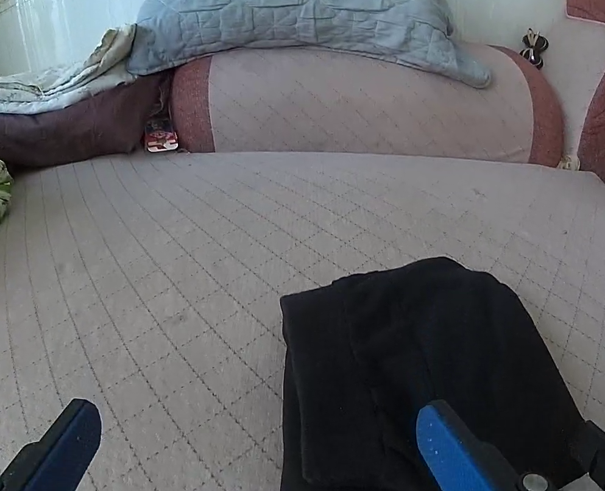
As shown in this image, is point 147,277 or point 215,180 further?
point 215,180

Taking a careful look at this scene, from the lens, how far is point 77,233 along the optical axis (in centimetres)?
42.0

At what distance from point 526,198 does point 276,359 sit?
1.487ft

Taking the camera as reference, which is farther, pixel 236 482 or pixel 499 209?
pixel 499 209

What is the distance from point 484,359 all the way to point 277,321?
165 mm

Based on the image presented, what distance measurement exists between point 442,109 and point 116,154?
610 mm

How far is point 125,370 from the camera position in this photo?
0.810ft

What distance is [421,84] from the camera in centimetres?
61.2

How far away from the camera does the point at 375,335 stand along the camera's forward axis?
205mm

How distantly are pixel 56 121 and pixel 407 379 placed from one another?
0.713m

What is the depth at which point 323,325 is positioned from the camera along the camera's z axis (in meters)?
0.213

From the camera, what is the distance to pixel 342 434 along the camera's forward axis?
6.24 inches

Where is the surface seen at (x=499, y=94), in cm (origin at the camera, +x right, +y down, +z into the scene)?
(38.0, -29.5, 60.6)

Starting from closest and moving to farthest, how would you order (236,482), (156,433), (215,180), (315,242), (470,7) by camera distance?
(236,482) < (156,433) < (315,242) < (215,180) < (470,7)

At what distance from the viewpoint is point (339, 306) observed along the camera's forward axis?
8.78 inches

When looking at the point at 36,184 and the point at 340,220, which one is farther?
the point at 36,184

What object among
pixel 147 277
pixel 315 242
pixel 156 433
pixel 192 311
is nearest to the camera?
pixel 156 433

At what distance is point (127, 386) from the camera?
0.234m

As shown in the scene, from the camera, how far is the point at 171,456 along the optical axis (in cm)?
18.9

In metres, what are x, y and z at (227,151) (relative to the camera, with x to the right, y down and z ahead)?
(-0.139, -0.181, 0.690)

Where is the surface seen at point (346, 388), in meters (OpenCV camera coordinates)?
(0.024, 0.071, 0.179)

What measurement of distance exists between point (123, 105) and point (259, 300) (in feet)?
1.667

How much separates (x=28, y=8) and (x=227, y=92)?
846mm
